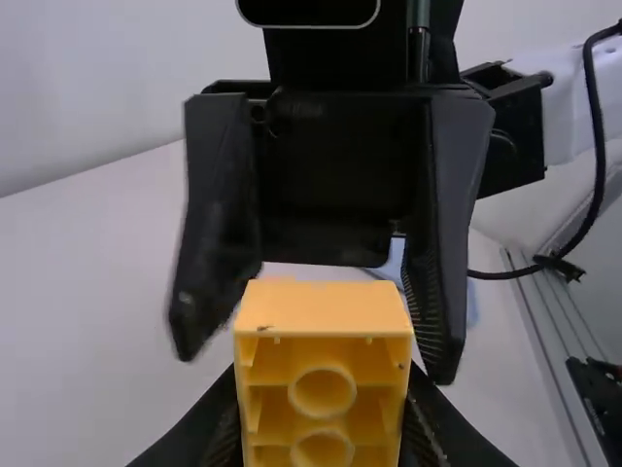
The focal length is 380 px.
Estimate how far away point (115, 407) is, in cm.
26.8
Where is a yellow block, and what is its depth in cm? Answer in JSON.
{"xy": [323, 307], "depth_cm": 7.5}
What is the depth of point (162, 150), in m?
0.59
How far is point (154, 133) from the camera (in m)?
0.59
